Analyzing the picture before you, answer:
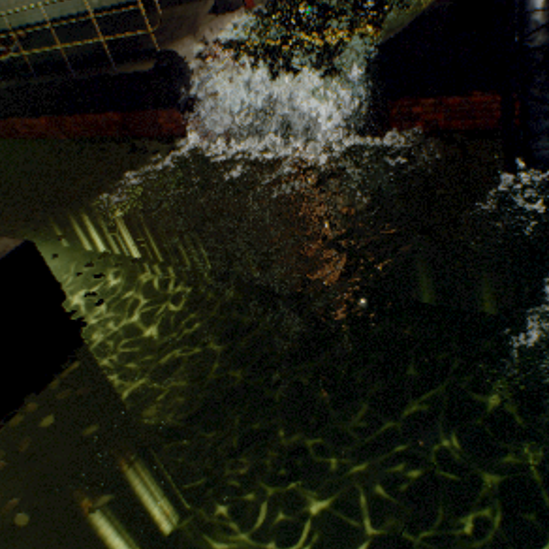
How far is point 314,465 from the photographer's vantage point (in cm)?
884

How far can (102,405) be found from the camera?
6614 millimetres

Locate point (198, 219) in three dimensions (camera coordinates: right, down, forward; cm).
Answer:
(-152, -106, 1212)

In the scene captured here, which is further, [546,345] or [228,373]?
[228,373]

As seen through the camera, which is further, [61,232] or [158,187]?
[61,232]

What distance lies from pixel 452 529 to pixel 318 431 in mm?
2553

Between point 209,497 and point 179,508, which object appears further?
point 209,497

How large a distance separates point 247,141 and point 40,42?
7.57 m

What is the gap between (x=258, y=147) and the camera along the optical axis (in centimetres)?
1000

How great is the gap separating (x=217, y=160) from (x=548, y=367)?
20.9 ft

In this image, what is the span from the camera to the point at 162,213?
41.7ft

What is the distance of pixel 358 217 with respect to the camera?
9.94m

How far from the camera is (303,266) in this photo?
441 inches

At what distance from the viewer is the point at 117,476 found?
271 inches

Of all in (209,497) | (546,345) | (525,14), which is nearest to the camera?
(525,14)

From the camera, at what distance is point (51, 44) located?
46.7 ft

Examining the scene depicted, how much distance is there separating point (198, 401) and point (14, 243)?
5.79 m

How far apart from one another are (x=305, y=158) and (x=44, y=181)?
7769 mm

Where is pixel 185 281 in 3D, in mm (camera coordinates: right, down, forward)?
(-1964, 192, 13304)

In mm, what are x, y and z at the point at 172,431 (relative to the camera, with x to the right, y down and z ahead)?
(-1741, 2707, 10131)

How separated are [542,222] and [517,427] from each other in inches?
125

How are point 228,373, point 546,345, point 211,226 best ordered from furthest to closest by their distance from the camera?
point 211,226 > point 228,373 > point 546,345

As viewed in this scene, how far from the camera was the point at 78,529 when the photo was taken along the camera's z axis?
6532mm
